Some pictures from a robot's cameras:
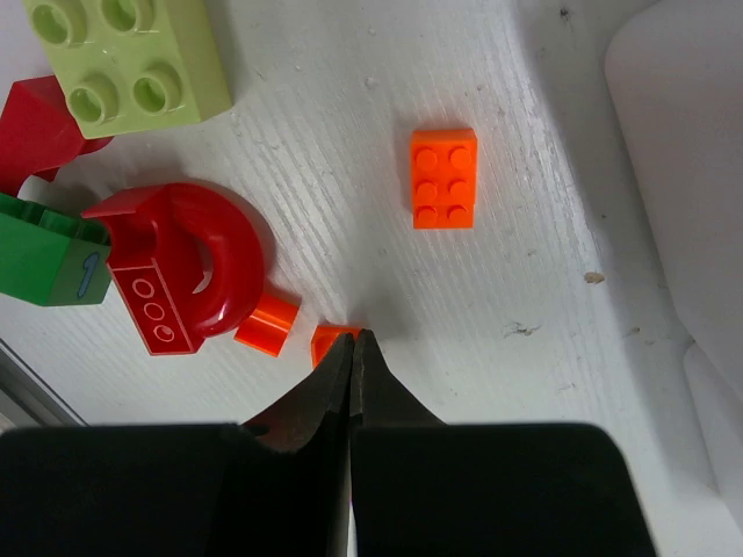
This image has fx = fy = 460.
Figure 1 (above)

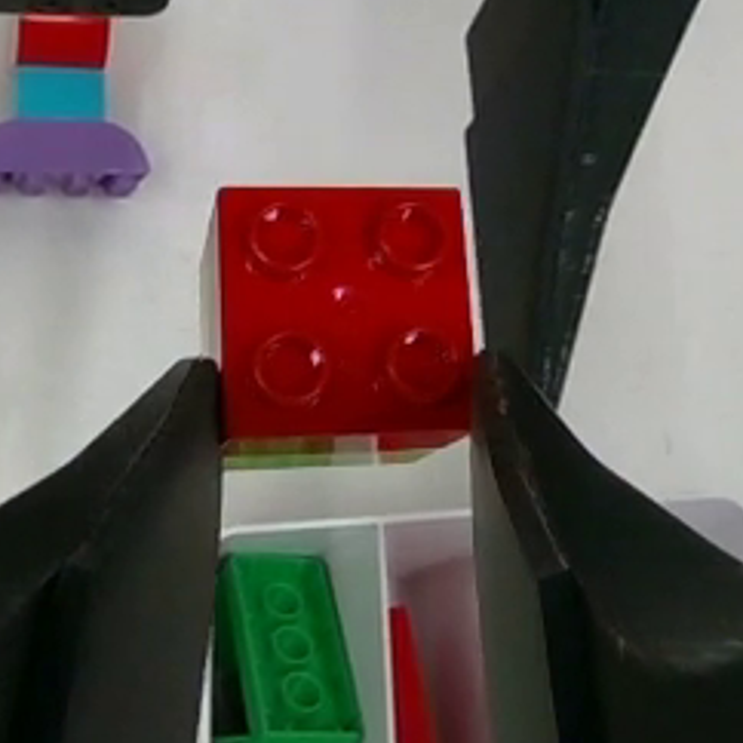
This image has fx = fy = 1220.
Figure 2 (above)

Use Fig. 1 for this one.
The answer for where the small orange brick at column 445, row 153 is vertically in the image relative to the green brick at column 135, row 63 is down.
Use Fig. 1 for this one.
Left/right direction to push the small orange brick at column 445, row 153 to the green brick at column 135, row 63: left.
